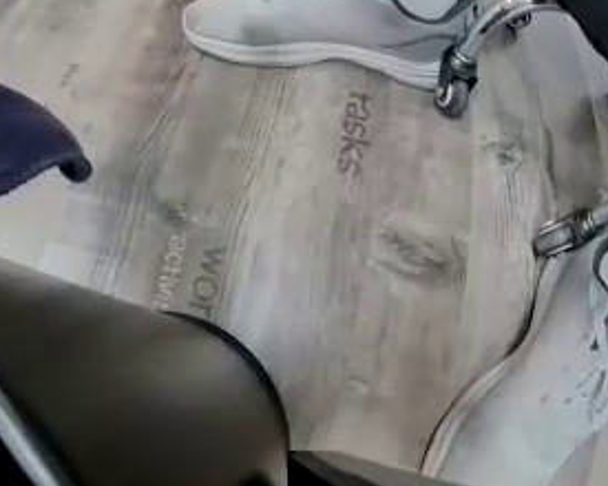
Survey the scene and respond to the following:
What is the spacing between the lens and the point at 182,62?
0.35 meters

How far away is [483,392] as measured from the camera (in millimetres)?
249

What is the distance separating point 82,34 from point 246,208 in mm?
355

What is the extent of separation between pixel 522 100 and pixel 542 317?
0.27m

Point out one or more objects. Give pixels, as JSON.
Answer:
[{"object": "dark wall", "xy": [36, 367]}]

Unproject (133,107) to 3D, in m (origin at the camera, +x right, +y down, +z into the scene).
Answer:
(-0.179, -0.153, 0.327)

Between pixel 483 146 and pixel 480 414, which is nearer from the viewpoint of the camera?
pixel 480 414

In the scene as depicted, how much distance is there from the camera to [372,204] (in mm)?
313

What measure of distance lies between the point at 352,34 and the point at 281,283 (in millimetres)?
256

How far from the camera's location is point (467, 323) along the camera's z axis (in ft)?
0.94

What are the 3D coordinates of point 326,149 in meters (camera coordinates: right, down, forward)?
(0.022, -0.092, 0.326)

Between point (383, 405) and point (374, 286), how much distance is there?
0.337ft

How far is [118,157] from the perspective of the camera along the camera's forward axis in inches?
12.10

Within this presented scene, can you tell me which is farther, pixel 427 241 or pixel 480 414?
pixel 427 241

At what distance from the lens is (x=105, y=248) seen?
0.28m

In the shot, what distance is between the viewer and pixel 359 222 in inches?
12.05

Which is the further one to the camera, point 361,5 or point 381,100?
point 381,100

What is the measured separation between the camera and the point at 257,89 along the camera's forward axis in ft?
1.13
